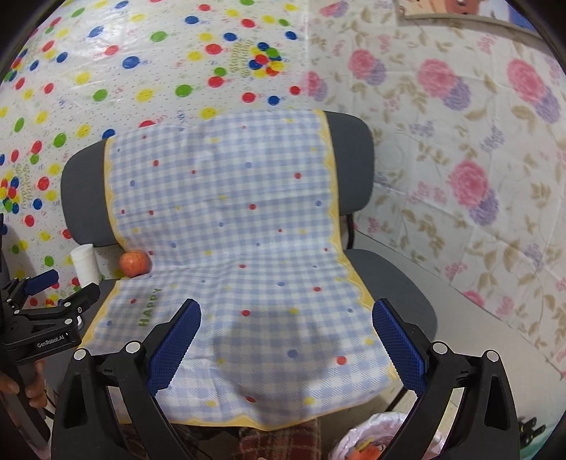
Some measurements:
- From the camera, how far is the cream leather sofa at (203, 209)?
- not visible
- Checking: how far is the point at (321, 68) from my camera right now?
- 0.617 m
- Need the camera-distance difference: the blue checked cloth at (226, 219) minus the point at (171, 197).
- 0.072 m
- Give me the range from the camera to the point at (177, 159).
- 0.423 m
